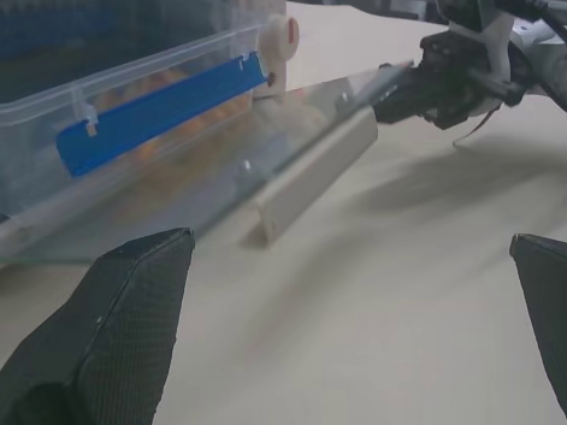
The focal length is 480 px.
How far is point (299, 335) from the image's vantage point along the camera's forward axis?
237 mm

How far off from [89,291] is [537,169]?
38.7cm

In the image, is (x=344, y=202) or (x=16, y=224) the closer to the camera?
(x=16, y=224)

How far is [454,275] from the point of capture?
0.275 m

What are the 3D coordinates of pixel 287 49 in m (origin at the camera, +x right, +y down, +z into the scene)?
(0.003, -0.134, 0.394)

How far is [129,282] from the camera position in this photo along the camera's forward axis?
0.071 metres

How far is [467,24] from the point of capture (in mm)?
303

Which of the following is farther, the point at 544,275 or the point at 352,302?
the point at 352,302

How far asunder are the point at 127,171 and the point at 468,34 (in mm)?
240

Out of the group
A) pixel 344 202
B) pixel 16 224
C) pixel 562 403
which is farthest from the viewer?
pixel 344 202

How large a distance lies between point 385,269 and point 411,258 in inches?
0.81

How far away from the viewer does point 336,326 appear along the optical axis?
0.242 meters

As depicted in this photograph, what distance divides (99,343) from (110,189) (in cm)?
22.4

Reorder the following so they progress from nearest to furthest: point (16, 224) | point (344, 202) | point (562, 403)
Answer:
point (562, 403) < point (16, 224) < point (344, 202)

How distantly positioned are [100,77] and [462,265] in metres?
0.225

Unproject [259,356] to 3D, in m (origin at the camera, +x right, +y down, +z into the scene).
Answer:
(-0.011, 0.069, 0.226)

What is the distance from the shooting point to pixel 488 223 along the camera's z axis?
0.316 meters

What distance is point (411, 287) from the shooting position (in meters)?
0.266

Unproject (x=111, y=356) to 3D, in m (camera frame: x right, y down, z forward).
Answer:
(-0.023, 0.020, 0.066)

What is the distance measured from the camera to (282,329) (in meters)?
0.240

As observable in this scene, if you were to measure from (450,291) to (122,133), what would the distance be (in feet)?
0.646

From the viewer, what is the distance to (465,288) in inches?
10.42

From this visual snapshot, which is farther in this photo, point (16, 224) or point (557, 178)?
point (557, 178)
